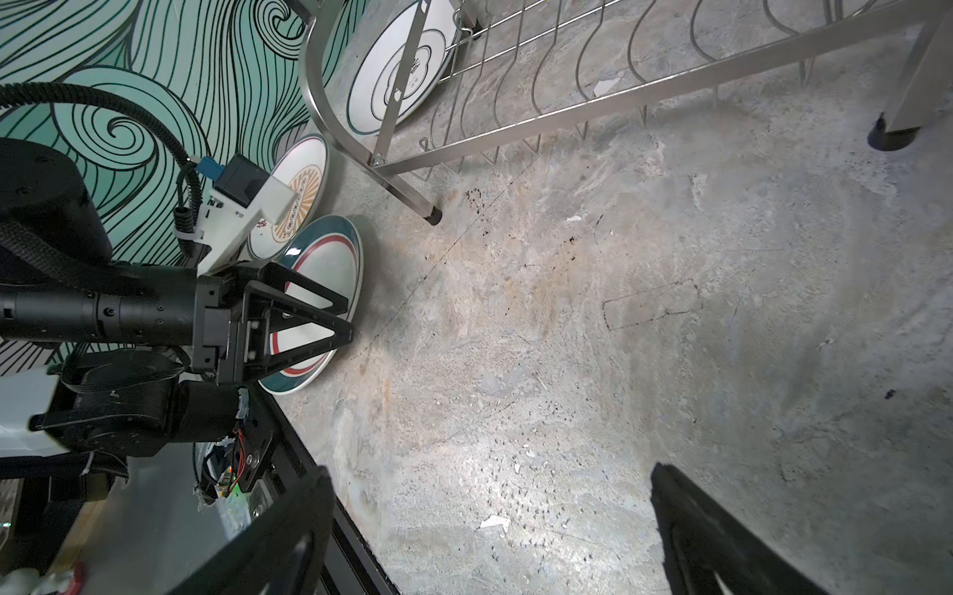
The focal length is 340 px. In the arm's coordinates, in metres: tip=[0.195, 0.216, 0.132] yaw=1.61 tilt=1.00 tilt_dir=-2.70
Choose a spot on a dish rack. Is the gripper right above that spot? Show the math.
Dish rack: pixel (849, 28)
Where the gripper would land: (600, 466)
Gap right in the image ≈ 0.131 m
Gap up in the image ≈ 0.139 m
Image right, in the arm's axes = (cos(yaw), sin(yaw)) = (cos(1.61), sin(1.61)) = (-0.039, 0.999)
Image up, in the arm's axes = (-sin(yaw), cos(yaw)) = (-0.999, -0.039)
Move = gap right · image right + gap up · image up = 0.131 · (-0.039, 0.999) + 0.139 · (-0.999, -0.039) = (-0.144, 0.125) m
New position = tip + move = (0.195, 0.216) + (-0.144, 0.125) = (0.051, 0.341) m
Length of the move = √((-0.144)² + 0.125²) = 0.191 m
Lined up (within 0.02 m)? 0.191 ≥ 0.02, so no
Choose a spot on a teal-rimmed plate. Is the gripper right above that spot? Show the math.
Teal-rimmed plate: pixel (322, 253)
Where the gripper would land: (600, 466)
Gap right in the image ≈ -0.319 m
Gap up in the image ≈ 0.228 m
Image right, in the arm's axes = (cos(yaw), sin(yaw)) = (cos(1.61), sin(1.61)) = (-0.039, 0.999)
Image up, in the arm's axes = (-sin(yaw), cos(yaw)) = (-0.999, -0.039)
Move = gap right · image right + gap up · image up = -0.319 · (-0.039, 0.999) + 0.228 · (-0.999, -0.039) = (-0.215, -0.328) m
New position = tip + move = (0.195, 0.216) + (-0.215, -0.328) = (-0.020, -0.112) m
Length of the move = √((-0.215)² + (-0.328)²) = 0.392 m
Lined up (within 0.02 m)? 0.392 ≥ 0.02, so no
